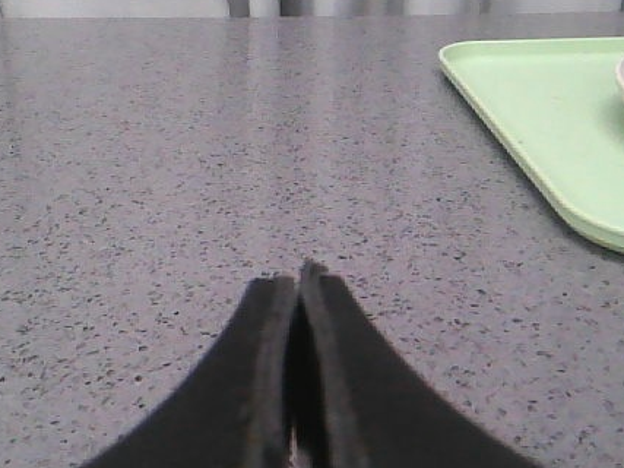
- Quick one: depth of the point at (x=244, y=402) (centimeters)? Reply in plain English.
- The camera's distance to the point at (x=244, y=402) comes out to 8.0 cm.
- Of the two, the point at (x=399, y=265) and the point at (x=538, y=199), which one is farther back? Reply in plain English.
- Between the point at (x=399, y=265) and the point at (x=538, y=199), the object deeper in the scene is the point at (x=538, y=199).
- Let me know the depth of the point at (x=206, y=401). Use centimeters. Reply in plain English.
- From the viewpoint of this photo, the point at (x=206, y=401) is 8.1 cm away.
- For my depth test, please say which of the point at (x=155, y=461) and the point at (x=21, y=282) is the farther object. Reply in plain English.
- Of the point at (x=155, y=461) and the point at (x=21, y=282), the more remote from the camera is the point at (x=21, y=282).
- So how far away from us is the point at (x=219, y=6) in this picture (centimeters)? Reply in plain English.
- The point at (x=219, y=6) is at a depth of 61.0 cm.
